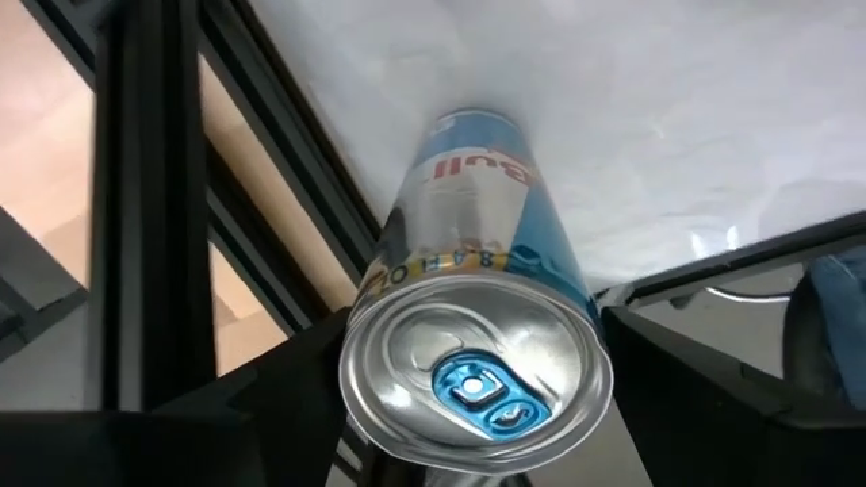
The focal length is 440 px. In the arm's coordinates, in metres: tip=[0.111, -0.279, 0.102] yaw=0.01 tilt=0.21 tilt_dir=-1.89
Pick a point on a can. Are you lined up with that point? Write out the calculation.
Can: pixel (476, 372)
Spot straight below the gripper: (477, 324)
Offset right in the picture ≈ -0.001 m
Offset up in the picture ≈ 0.010 m (as if seen from straight overhead; perspective puts the point's pixel below the landing spot)
Picture right, in the arm's axes = (cos(yaw), sin(yaw)) = (cos(0.01), sin(0.01)) = (1.000, 0.010)
Picture up, in the arm's axes = (-sin(yaw), cos(yaw)) = (-0.010, 1.000)
Move = offset right × picture right + offset up × picture up = -0.001 × (1.000, 0.010) + 0.010 × (-0.010, 1.000) = (-0.001, 0.010) m
Goal = tip + move = (0.111, -0.279) + (-0.001, 0.010) = (0.110, -0.269) m
Length of the move = √((-0.001)² + 0.010²) = 0.010 m
Lined up (within 0.02 m)? 0.010 < 0.02, so yes
